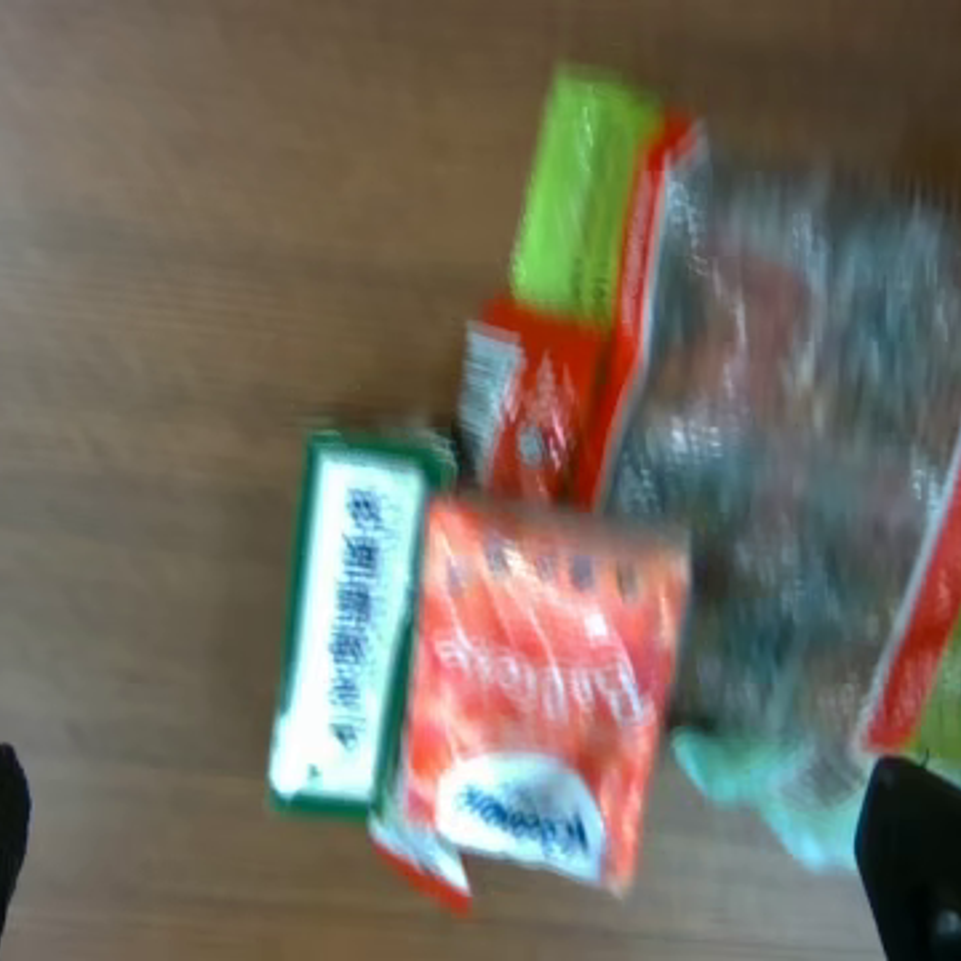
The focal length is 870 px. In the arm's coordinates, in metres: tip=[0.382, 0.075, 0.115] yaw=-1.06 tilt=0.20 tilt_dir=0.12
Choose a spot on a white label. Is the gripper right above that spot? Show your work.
White label: pixel (372, 492)
Where the gripper would land: (413, 549)
Error right in the picture ~ -0.008 m
Error up in the picture ~ 0.008 m
Picture right, in the arm's axes = (cos(yaw), sin(yaw)) = (cos(-1.06), sin(-1.06)) = (0.489, -0.872)
Picture up, in the arm's axes = (-sin(yaw), cos(yaw)) = (0.872, 0.489)
Move = error right * picture right + error up * picture up = -0.008 * (0.489, -0.872) + 0.008 * (0.872, 0.489) = (0.003, 0.011) m
New position = tip + move = (0.382, 0.075) + (0.003, 0.011) = (0.385, 0.086) m
Distance to move = sqrt(0.003**2 + 0.011**2) = 0.011 m
Lined up (within 0.02 m)? 0.011 < 0.02, so yes
